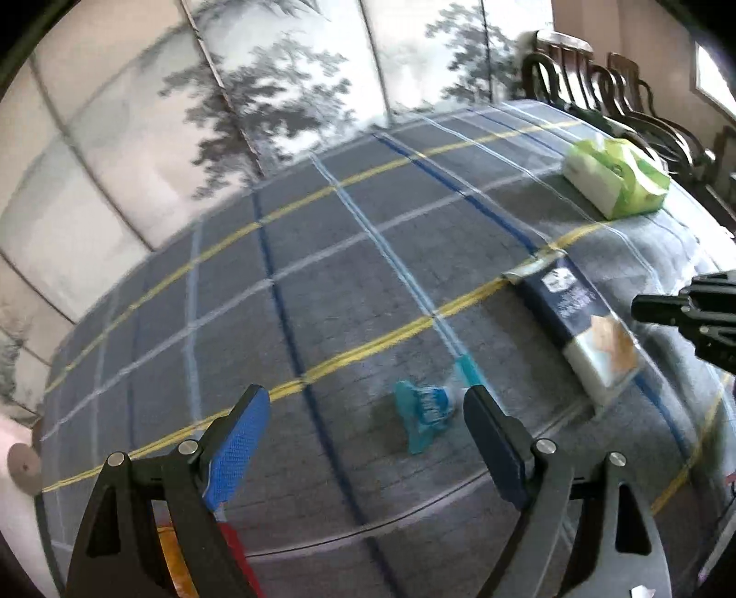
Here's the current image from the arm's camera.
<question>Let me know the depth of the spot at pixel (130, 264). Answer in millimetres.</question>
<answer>approx. 750mm</answer>
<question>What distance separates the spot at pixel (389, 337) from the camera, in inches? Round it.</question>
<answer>approx. 8in</answer>
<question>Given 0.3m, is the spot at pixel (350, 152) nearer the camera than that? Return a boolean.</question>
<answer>false</answer>
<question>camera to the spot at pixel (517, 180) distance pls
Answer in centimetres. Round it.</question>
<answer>approx. 27cm</answer>
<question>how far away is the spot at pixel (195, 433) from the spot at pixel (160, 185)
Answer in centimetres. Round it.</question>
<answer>approx. 84cm</answer>
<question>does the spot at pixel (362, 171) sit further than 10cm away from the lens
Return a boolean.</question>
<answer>true</answer>
